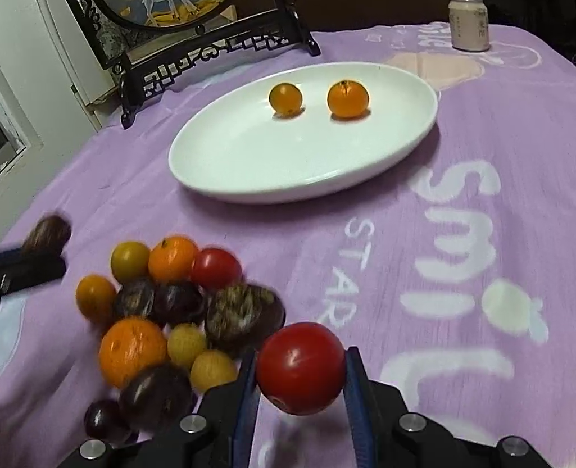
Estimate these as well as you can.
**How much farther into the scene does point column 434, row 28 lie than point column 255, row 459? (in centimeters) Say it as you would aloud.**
forty-two centimetres

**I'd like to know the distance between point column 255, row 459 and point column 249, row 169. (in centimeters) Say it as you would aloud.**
twenty-three centimetres

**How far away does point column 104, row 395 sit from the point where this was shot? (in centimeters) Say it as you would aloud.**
eighteen centimetres

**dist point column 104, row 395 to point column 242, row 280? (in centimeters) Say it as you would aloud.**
twelve centimetres

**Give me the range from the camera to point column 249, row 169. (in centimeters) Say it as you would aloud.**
thirty centimetres

